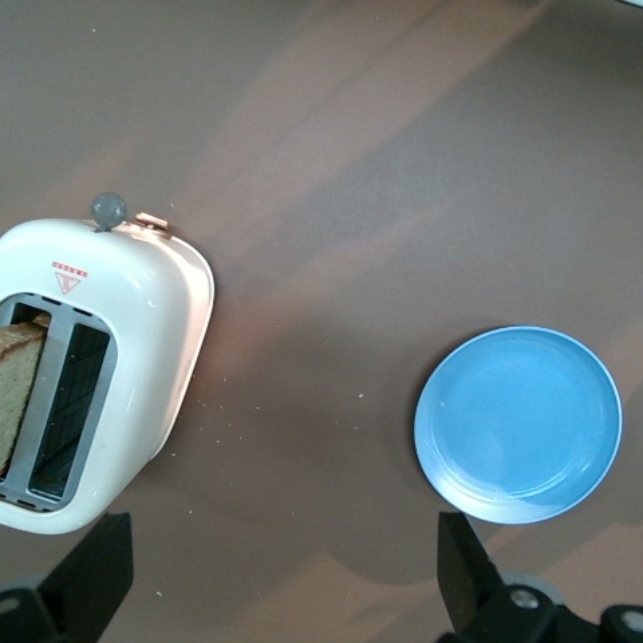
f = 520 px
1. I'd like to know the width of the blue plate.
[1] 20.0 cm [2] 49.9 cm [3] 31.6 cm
1
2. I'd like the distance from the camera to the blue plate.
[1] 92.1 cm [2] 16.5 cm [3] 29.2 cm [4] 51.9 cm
4
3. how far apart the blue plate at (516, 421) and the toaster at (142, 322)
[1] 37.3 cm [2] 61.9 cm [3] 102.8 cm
1
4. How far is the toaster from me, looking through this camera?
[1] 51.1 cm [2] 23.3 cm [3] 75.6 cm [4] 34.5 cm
4
